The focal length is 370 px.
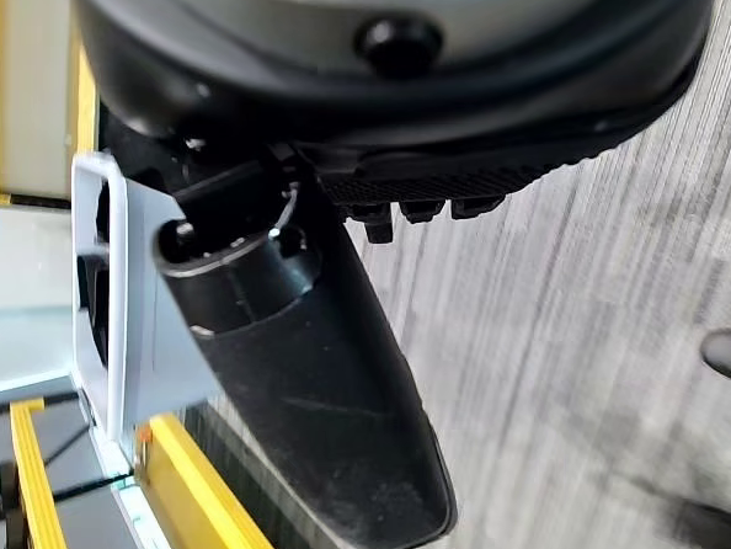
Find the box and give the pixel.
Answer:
(112, 307)

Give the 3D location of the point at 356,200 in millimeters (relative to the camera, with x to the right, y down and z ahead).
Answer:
(-2, -15, 76)

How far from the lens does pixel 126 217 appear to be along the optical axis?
0.63m

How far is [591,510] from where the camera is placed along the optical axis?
1.759 feet

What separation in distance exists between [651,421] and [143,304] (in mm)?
834

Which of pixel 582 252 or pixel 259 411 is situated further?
pixel 582 252

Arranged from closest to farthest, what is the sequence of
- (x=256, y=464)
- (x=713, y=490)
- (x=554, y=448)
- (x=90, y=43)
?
(x=90, y=43) → (x=713, y=490) → (x=554, y=448) → (x=256, y=464)

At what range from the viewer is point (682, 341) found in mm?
476

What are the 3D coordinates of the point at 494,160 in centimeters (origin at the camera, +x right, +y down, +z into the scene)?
(2.1, -1.9, 6.2)

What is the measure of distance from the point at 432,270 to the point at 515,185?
67.1cm

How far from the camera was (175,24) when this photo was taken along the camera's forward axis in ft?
0.15

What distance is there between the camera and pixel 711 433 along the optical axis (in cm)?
45.1

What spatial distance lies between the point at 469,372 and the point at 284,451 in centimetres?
66.3

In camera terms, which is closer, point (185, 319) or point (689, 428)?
point (185, 319)

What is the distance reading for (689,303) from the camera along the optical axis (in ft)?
1.55

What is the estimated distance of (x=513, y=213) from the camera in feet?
2.06

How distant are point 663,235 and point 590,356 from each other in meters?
0.19

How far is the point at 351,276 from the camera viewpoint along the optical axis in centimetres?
6.6
